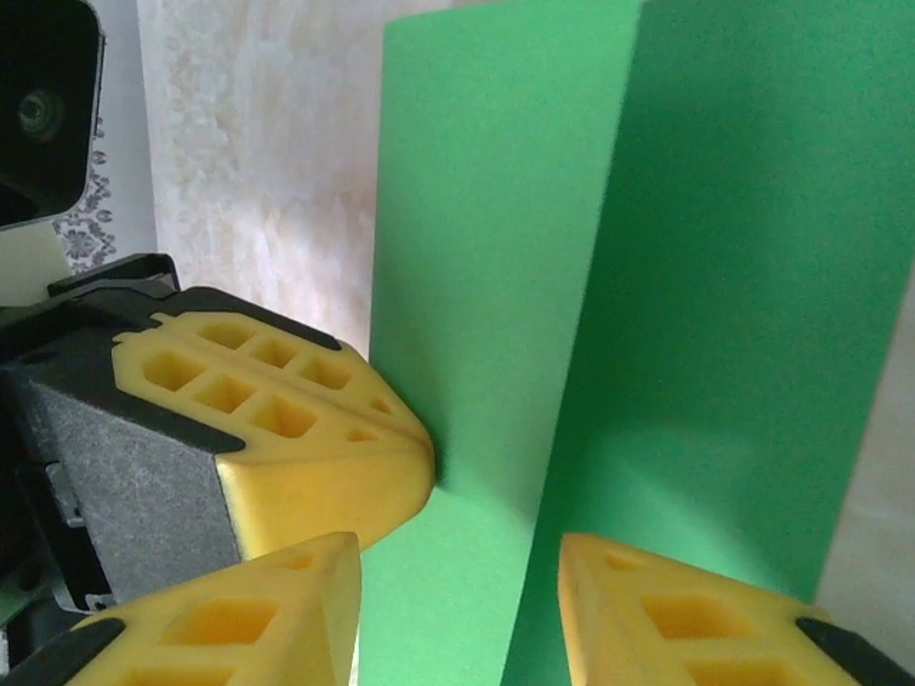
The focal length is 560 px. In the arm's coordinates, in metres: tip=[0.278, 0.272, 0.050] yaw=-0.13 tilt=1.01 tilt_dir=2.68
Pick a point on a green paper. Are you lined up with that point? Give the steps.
Green paper: pixel (503, 93)
Spot straight below the gripper: (517, 541)
Offset right in the image ≈ -0.004 m
Offset up in the image ≈ 0.076 m
Image right, in the arm's axes = (cos(yaw), sin(yaw)) = (cos(-0.13), sin(-0.13)) = (0.992, -0.130)
Image up, in the arm's axes = (-sin(yaw), cos(yaw)) = (0.130, 0.992)
Move = offset right * image right + offset up * image up = -0.004 * (0.992, -0.130) + 0.076 * (0.130, 0.992) = (0.006, 0.076) m
New position = tip + move = (0.278, 0.272) + (0.006, 0.076) = (0.284, 0.348) m
Length of the move = sqrt(0.006^2 + 0.076^2) = 0.076 m
Lined up (within 0.02 m)? 0.076 >= 0.02, so no
